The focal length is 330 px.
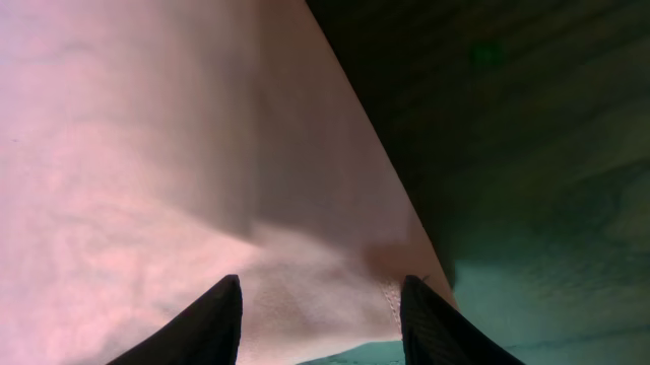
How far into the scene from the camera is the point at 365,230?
104 mm

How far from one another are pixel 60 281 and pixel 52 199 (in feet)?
0.121

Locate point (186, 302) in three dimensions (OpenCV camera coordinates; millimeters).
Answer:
(-52, 46, 125)

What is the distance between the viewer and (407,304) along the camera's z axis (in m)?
0.089

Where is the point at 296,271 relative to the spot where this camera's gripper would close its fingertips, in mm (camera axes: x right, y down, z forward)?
(-9, -4, 17)

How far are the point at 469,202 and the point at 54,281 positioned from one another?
0.161m

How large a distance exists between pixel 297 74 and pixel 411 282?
0.066 m

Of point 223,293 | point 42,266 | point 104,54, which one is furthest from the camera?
point 42,266

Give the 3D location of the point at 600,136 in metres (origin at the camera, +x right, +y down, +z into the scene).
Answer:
(0.074, -0.012, 0.087)

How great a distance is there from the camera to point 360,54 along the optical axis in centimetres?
9.0

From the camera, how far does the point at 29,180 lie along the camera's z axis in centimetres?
12.0

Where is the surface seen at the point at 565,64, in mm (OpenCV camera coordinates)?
(62, -30, 83)

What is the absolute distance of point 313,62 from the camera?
0.092 metres

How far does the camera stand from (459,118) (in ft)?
0.300

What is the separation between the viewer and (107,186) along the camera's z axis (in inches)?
4.51

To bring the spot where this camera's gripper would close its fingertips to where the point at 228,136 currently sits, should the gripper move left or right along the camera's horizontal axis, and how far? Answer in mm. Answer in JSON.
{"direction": "left", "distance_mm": 29}

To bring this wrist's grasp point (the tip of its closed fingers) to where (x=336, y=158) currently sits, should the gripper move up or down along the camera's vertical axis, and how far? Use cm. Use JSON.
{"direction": "up", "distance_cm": 4.2}

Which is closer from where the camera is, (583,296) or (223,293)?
(223,293)

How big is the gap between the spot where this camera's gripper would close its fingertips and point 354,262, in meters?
0.019

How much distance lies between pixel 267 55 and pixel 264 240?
0.058 meters

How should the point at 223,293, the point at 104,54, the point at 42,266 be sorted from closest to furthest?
the point at 223,293, the point at 104,54, the point at 42,266

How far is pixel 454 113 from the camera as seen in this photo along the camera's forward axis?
0.091 meters

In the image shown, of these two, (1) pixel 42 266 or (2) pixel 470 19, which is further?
(1) pixel 42 266

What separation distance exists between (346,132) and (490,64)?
4.2 cm

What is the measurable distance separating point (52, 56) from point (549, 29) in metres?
0.145

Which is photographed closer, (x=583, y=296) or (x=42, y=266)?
(x=583, y=296)

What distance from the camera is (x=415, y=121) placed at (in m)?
0.094
